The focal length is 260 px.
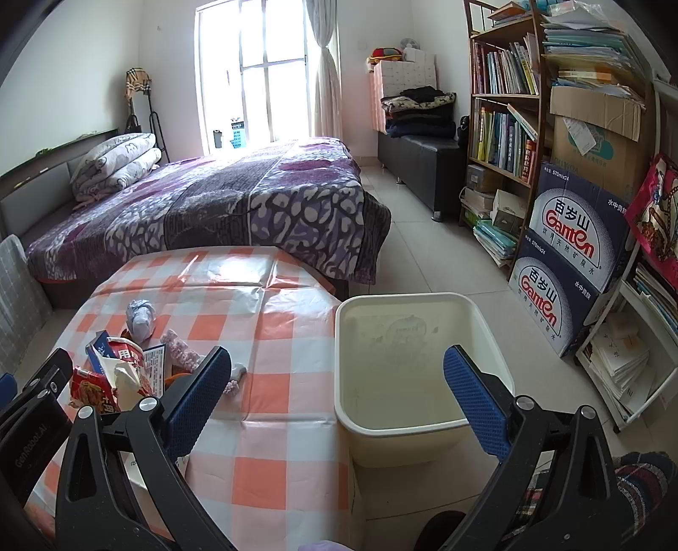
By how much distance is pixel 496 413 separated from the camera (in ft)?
0.202

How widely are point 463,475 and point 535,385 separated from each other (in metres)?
0.309

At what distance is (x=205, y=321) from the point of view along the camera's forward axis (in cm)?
37.0

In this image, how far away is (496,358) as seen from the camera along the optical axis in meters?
0.290

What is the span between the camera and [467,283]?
0.842 meters

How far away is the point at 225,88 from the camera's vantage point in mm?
1975

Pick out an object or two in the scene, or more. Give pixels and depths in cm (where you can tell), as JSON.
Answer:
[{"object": "white bin", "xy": [424, 424]}, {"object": "bookshelf", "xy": [504, 106], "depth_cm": 72.5}]

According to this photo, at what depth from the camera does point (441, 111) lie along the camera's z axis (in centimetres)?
146.9

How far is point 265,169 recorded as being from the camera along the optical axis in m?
0.838

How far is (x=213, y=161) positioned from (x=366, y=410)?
4.876ft

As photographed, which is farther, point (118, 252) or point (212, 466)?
point (118, 252)

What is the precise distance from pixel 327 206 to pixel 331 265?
13.4 centimetres

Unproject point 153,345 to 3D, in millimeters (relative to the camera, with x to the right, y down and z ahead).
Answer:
(-292, 107, 324)

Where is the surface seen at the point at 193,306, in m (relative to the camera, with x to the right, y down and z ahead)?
(-0.251, 0.050, 0.398)

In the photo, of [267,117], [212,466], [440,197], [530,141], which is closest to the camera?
[212,466]

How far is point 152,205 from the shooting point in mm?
657

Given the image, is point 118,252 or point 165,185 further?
point 165,185

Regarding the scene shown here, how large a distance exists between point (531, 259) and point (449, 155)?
0.631 meters
